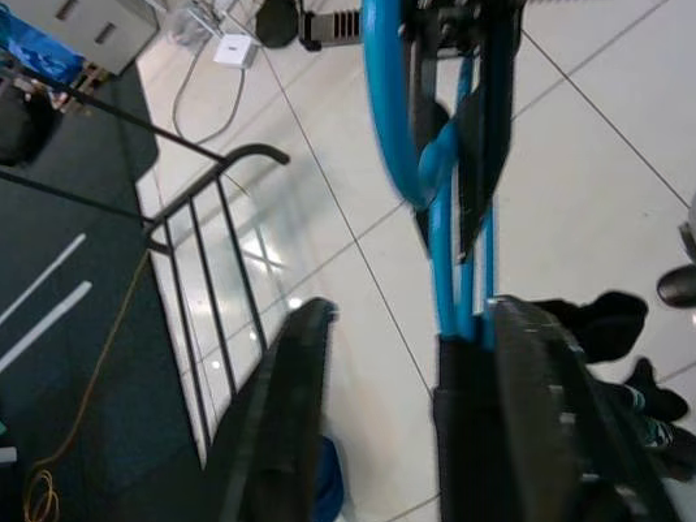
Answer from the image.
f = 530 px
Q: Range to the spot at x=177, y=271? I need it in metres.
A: 1.392m or so.
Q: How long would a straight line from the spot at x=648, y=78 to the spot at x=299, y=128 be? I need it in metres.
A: Around 0.792m, point to point.
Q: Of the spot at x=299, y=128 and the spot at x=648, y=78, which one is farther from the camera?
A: I think the spot at x=299, y=128.
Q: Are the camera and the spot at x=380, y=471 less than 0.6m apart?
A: no
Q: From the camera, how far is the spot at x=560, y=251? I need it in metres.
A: I'd estimate 0.912m.
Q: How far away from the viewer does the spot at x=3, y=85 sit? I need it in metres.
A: 0.804m or so.
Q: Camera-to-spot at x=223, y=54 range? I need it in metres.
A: I'd say 1.571m.
